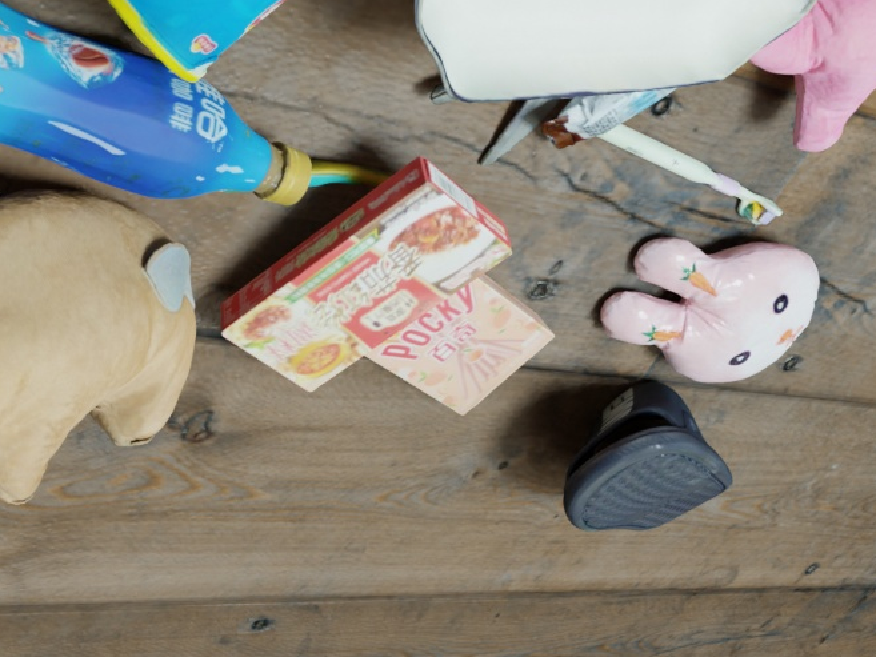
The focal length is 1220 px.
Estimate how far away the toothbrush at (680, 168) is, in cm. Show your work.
Edges: (610, 129), (774, 218)
Physical size across the line of sight ~ 11.7 cm
Size in the image = sqrt((774 - 610)**2 + (218 - 129)**2) = 187 px
Distance = focal length * physical size / size in the image = 1220 * 11.7 / 187 = 76.3 cm
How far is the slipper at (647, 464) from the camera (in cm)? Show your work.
Edges: (565, 514), (697, 425)
Physical size across the line of sight ~ 11.8 cm
Size in the image = sqrt((697 - 565)**2 + (514 - 425)**2) = 159 px
Distance = focal length * physical size / size in the image = 1220 * 11.8 / 159 = 90.5 cm
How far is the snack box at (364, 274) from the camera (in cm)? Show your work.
Edges: (258, 360), (475, 200)
Physical size across the line of sight ~ 14.9 cm
Size in the image = sqrt((475 - 258)**2 + (360 - 200)**2) = 270 px
Distance = focal length * physical size / size in the image = 1220 * 14.9 / 270 = 67.3 cm
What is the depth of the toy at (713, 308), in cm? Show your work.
Edges: (599, 308), (811, 319)
Physical size across the line of sight ~ 14.7 cm
Size in the image = sqrt((811 - 599)**2 + (319 - 308)**2) = 212 px
Distance = focal length * physical size / size in the image = 1220 * 14.7 / 212 = 84.6 cm
